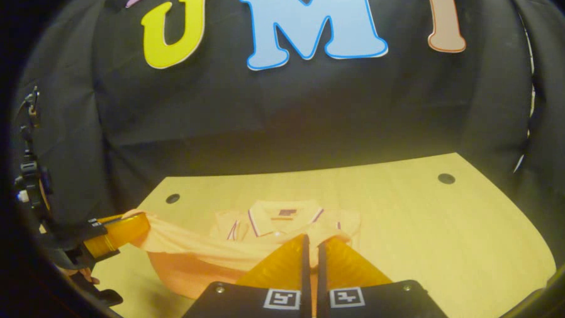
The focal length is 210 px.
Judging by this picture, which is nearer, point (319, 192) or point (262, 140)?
point (319, 192)

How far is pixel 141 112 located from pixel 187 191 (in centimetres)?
35.2

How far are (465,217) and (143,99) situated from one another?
0.983 meters

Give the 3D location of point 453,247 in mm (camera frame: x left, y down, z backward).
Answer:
(-319, 206, -245)

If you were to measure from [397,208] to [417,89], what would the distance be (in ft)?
1.169

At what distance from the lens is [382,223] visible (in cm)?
36.6

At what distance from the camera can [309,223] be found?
400 millimetres

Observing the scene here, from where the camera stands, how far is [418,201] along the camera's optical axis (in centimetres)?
39.2

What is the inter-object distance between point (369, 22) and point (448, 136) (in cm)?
46.8

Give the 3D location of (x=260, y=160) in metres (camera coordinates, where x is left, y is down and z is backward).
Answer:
(0.066, 0.005, -0.604)

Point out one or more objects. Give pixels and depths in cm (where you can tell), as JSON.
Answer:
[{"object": "collar", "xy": [284, 215], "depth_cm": 44.7}, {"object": "table", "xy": [462, 244], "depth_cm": 24.0}, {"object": "shirt", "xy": [191, 260]}]

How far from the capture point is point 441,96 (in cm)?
41.1

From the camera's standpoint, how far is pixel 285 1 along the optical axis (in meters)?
0.346

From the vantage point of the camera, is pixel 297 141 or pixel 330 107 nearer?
pixel 330 107

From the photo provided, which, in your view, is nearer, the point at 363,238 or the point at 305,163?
the point at 363,238

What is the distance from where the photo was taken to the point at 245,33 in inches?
16.09

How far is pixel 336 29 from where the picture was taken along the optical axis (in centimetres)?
36.5

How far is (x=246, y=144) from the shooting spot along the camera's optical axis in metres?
0.578
